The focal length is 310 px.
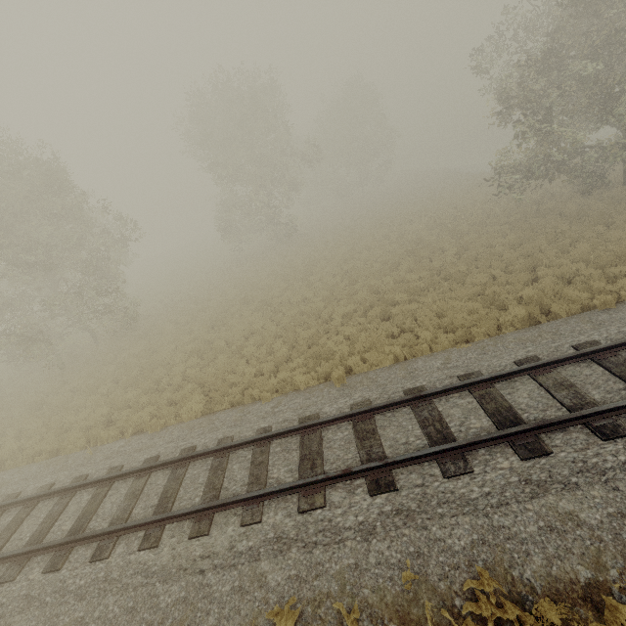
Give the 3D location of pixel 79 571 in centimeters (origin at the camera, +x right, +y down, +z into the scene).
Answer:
(-462, 512, 620)

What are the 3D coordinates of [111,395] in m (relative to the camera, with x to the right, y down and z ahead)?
(-8.50, 3.50, 13.24)

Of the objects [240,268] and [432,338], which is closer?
[432,338]

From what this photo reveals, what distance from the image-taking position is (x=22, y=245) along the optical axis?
16281mm

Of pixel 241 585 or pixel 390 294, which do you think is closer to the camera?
pixel 241 585

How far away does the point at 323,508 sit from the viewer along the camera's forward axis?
19.2 feet

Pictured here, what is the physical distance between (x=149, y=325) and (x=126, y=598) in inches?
683

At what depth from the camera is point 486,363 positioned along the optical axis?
7.99 m

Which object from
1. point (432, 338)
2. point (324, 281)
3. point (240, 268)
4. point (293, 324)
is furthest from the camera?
point (240, 268)

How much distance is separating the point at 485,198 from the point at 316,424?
24.0 m

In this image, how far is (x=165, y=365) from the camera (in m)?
15.1

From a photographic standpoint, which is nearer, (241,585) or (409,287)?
(241,585)

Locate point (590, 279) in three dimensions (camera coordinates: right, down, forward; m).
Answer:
(9.50, -1.16, 10.73)

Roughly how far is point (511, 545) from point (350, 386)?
4885 millimetres

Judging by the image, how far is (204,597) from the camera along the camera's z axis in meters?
5.27

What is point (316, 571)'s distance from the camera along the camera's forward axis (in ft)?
16.8

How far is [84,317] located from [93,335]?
388 cm

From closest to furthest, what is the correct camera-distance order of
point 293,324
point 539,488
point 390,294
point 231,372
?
point 539,488 → point 231,372 → point 390,294 → point 293,324

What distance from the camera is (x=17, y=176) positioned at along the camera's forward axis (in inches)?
627

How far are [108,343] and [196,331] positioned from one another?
6640mm

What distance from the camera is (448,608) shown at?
4.38 meters

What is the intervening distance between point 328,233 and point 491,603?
29.0 metres
